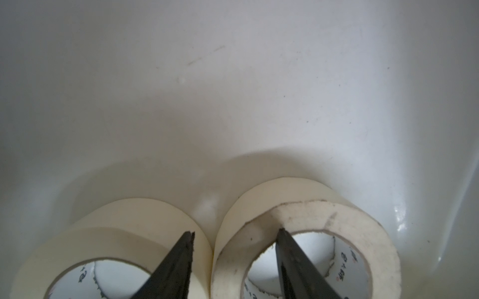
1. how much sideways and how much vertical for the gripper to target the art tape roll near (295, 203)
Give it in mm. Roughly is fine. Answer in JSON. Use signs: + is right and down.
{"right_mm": 31, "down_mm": -22}
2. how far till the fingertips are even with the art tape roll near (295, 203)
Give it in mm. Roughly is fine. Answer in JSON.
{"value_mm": 5}
